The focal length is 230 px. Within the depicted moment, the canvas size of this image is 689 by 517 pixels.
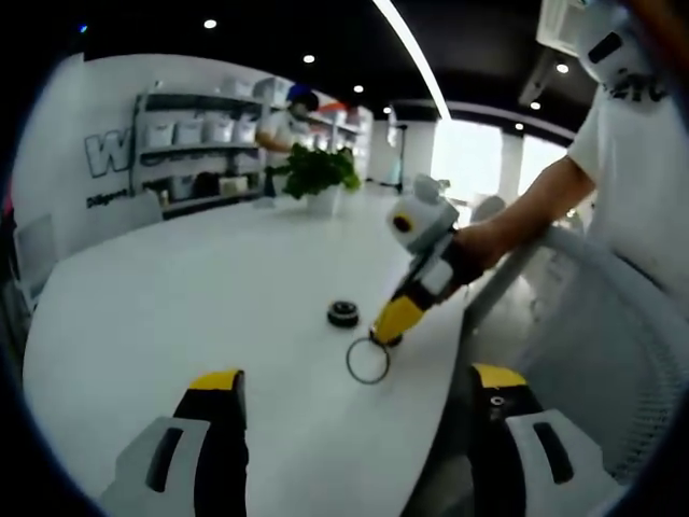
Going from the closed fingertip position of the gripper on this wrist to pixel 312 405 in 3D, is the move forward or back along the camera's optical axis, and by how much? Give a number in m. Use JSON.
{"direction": "forward", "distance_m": 0.064}

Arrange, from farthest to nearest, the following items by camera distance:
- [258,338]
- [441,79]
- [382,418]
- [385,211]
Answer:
1. [441,79]
2. [385,211]
3. [258,338]
4. [382,418]

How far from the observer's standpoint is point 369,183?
2.265 meters

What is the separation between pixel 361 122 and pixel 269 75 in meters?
2.233

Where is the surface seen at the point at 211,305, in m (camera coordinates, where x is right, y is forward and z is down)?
(-0.217, 0.303, 0.063)

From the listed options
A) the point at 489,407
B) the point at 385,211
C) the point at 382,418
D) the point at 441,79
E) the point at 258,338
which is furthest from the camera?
the point at 441,79

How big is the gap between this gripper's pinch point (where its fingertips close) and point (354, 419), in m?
0.094

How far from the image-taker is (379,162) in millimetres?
4942

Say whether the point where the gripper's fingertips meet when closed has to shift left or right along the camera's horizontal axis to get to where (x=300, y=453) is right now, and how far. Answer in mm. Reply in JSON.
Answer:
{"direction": "left", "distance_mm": 44}

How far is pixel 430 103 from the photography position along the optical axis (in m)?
3.680

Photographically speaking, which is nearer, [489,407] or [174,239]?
[489,407]

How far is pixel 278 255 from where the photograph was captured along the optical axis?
1.652 feet

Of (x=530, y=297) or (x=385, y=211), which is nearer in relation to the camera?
(x=530, y=297)

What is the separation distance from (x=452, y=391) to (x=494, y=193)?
514.2 centimetres

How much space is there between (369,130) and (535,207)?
17.373 ft

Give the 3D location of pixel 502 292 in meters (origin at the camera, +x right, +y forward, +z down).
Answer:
(0.233, 0.298, 0.043)

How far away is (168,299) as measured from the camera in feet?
0.959

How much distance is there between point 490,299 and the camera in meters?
0.319

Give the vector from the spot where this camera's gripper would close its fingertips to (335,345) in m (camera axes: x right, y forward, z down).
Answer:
(-0.023, 0.144, 0.037)

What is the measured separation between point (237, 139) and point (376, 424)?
2.556 m

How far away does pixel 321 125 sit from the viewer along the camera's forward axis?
3223 mm

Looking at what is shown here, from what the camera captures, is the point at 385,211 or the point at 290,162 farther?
the point at 385,211

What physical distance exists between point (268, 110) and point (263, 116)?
101 millimetres

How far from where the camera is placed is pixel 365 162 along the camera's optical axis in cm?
471.7

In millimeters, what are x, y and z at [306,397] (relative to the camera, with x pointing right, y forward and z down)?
(-43, 186, 125)

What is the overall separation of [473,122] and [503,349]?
17.937 feet

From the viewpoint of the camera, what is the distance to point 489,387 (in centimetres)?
7.6
